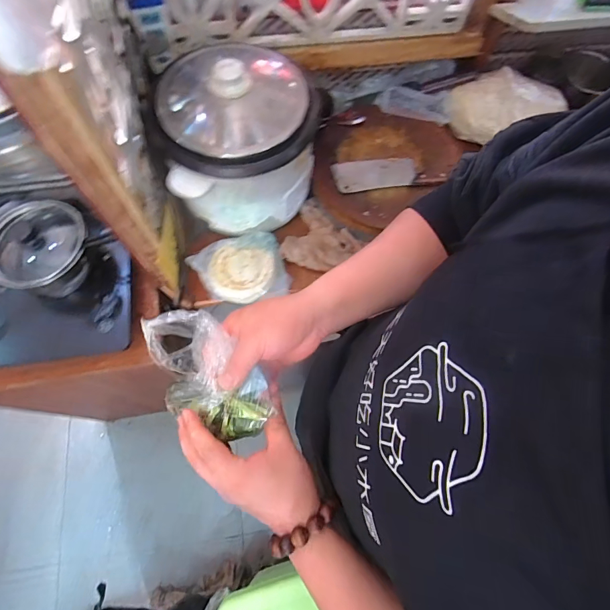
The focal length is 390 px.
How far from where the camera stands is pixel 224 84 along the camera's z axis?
56.5cm

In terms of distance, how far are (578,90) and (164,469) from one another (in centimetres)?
162.1

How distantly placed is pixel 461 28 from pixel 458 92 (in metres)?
0.114

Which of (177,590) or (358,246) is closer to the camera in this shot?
(358,246)

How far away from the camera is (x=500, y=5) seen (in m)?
0.706

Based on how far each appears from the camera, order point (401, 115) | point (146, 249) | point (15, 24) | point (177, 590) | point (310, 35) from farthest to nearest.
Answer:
point (177, 590), point (401, 115), point (310, 35), point (146, 249), point (15, 24)

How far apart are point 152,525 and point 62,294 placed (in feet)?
3.311

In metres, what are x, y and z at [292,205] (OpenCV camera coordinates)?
(-0.024, -0.190, 0.737)

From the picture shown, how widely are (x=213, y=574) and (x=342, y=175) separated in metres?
1.320

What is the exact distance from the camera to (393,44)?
30.36 inches

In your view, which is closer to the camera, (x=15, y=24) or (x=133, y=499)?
(x=15, y=24)

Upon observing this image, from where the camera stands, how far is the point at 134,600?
1.159 m

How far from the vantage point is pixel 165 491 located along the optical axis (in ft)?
4.443

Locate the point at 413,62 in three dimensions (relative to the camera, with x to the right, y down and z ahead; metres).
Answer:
(0.231, -0.514, 0.818)

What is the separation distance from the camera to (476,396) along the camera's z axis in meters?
0.238

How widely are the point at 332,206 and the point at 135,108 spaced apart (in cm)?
35.5

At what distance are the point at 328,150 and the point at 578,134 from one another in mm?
570

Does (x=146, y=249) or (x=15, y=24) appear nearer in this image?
(x=15, y=24)

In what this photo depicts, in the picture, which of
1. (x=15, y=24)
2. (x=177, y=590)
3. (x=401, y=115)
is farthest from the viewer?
(x=177, y=590)

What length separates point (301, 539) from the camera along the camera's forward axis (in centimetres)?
36.5

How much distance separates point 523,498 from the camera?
0.194 metres

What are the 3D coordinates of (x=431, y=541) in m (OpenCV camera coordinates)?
(0.079, 0.149, 0.244)

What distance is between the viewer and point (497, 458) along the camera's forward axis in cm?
21.3
